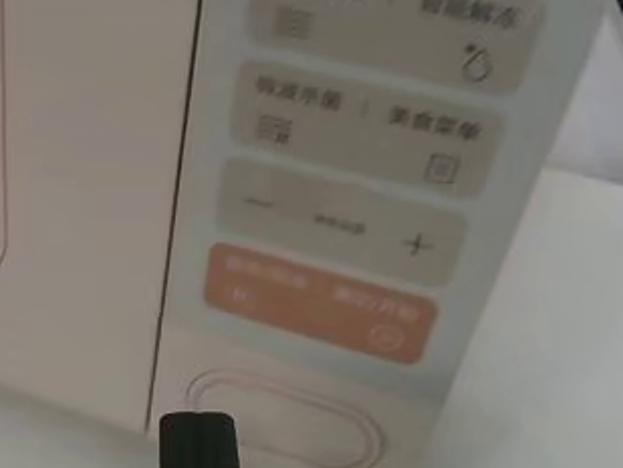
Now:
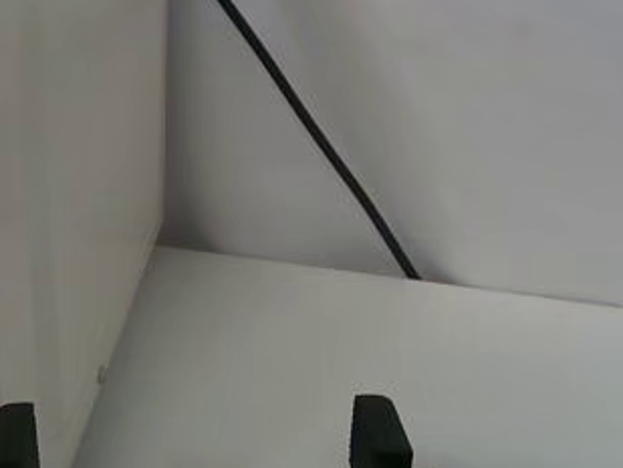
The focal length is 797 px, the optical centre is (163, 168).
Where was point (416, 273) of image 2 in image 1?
out of view
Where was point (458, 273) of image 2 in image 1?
out of view
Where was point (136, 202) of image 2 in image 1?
hidden
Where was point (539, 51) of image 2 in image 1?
out of view
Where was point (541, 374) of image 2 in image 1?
out of view
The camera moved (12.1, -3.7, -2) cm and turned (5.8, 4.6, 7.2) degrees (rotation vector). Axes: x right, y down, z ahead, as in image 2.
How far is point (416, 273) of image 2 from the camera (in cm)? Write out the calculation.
Same point in image 1: out of view, so can't triangulate
Estimated depth ≈ 48.7 cm
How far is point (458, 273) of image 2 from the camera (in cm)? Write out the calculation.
Same point in image 1: out of view, so can't triangulate
Estimated depth ≈ 47.8 cm
